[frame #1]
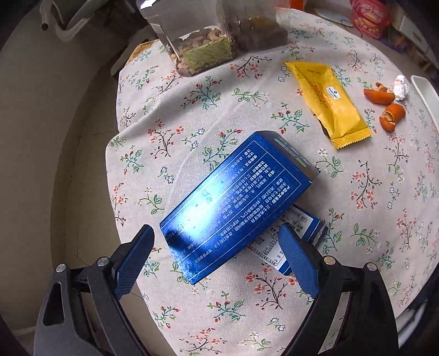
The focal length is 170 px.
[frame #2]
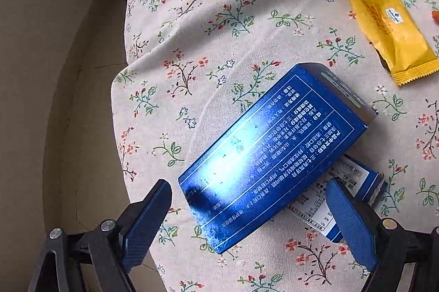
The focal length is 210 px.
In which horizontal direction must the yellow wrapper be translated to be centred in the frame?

left

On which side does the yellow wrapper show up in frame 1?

right

